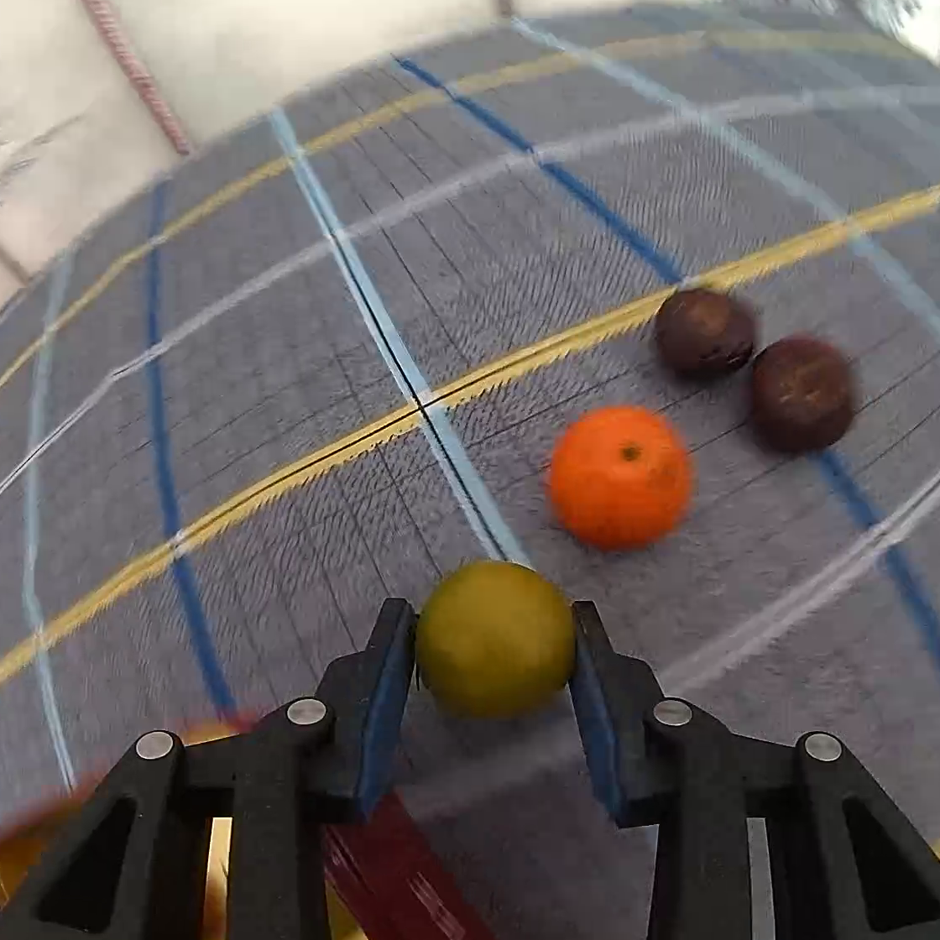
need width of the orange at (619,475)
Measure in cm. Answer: The orange at (619,475) has a width of 3.8 cm.
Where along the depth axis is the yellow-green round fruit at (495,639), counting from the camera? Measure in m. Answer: The yellow-green round fruit at (495,639) sits 0.101 m from the camera.
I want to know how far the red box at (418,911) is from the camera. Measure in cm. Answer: In camera coordinates, the red box at (418,911) has a depth of 8.5 cm.
